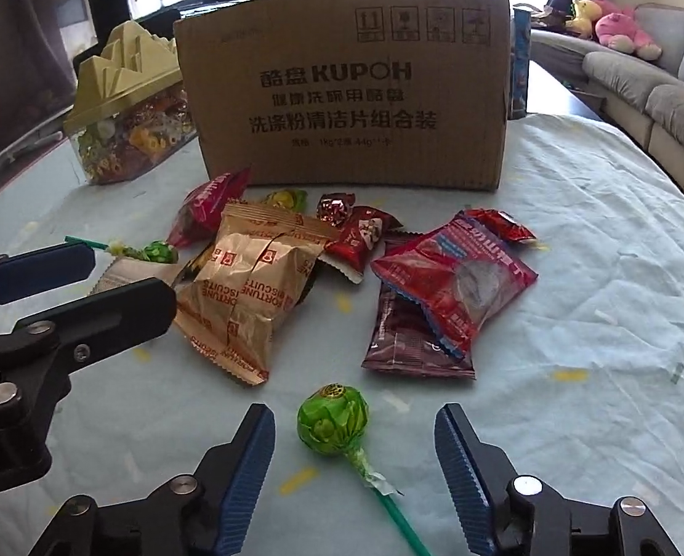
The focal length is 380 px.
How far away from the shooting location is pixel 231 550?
6.4 centimetres

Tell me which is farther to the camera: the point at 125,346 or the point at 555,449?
the point at 555,449

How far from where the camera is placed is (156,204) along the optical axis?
31.4cm

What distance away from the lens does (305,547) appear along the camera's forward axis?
0.334 feet

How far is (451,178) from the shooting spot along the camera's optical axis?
0.839ft

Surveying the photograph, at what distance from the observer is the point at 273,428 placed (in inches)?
4.48

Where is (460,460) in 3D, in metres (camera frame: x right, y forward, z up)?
(0.030, 0.085, -0.046)

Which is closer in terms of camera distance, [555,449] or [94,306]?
[94,306]

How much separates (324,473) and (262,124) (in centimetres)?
23.3

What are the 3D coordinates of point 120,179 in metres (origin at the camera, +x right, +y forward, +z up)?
(-0.259, 0.383, 0.120)

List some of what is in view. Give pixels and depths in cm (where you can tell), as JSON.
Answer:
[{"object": "gold biscuit bag", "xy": [251, 286], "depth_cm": 15.7}, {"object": "green lollipop", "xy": [334, 419], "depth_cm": 11.8}, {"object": "television", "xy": [11, 71]}, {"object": "cardboard box", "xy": [350, 101], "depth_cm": 23.4}, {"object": "yellow-green lid", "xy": [121, 73], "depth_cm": 33.0}]

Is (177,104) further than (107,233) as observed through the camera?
Yes

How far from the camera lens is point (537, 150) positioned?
316 mm

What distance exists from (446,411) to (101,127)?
0.439 metres

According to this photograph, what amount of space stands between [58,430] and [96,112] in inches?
13.43

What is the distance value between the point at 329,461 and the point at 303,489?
0.047ft

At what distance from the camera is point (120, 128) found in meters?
0.351

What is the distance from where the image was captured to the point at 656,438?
0.344 feet
